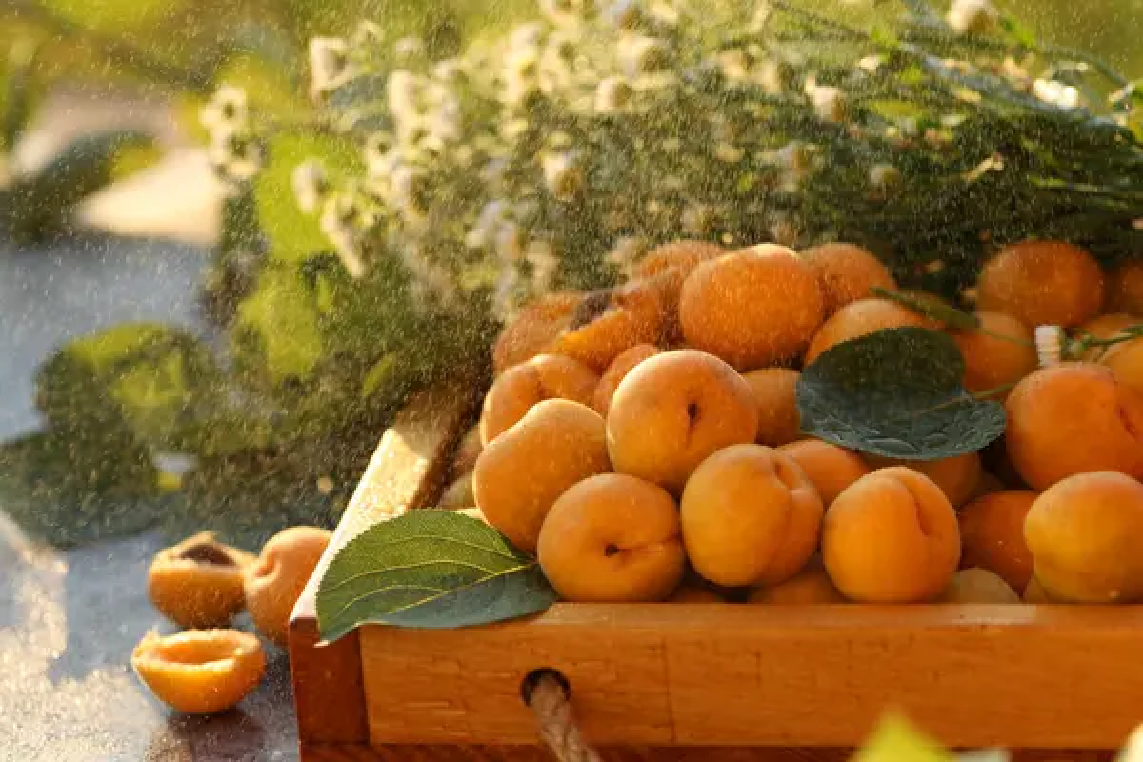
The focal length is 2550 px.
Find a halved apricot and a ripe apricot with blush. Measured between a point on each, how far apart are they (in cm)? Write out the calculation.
Halved apricot: pixel (200, 669), depth: about 87.8 cm
Ripe apricot with blush: pixel (677, 416), depth: about 77.4 cm
Gap in the image plane: about 18.3 cm
Depth gap = 87.8 - 77.4 = 10.4 cm
Distance = sqrt(gap in the image plane^2 + depth gap^2) = sqrt(18.3^2 + 10.4^2) = 21.0 cm
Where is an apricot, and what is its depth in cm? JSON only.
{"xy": [538, 467], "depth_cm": 78.8}
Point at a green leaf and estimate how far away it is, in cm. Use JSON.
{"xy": [429, 576], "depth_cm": 77.9}
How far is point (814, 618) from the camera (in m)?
0.74
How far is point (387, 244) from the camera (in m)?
1.08
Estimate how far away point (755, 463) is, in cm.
75.1
